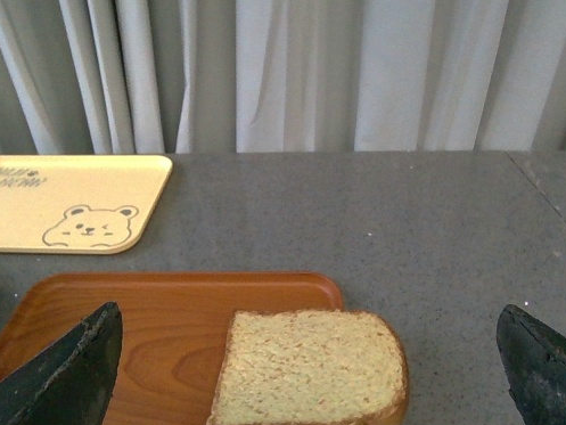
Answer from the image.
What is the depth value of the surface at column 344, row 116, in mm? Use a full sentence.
The surface at column 344, row 116 appears at a camera distance of 696mm.
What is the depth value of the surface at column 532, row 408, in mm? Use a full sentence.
The surface at column 532, row 408 appears at a camera distance of 88mm.
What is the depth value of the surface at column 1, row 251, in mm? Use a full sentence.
The surface at column 1, row 251 appears at a camera distance of 500mm.
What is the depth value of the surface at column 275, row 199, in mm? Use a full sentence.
The surface at column 275, row 199 appears at a camera distance of 597mm.
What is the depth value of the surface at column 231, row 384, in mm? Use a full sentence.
The surface at column 231, row 384 appears at a camera distance of 342mm.
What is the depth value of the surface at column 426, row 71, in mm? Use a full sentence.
The surface at column 426, row 71 appears at a camera distance of 621mm.
